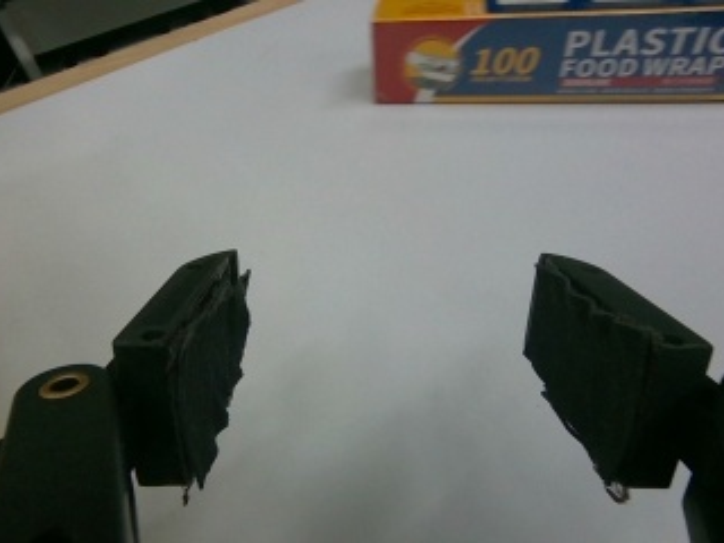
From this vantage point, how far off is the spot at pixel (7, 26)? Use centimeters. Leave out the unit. 143.3
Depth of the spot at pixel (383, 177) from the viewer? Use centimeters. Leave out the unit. 26.8
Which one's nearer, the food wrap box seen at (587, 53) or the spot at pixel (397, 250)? spot at pixel (397, 250)
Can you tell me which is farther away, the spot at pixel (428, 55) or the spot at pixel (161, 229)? spot at pixel (428, 55)
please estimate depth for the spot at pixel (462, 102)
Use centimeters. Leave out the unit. 31.7
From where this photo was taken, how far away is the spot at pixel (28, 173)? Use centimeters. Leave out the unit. 29.6
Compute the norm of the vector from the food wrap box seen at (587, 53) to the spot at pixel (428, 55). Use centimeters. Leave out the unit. 9.1
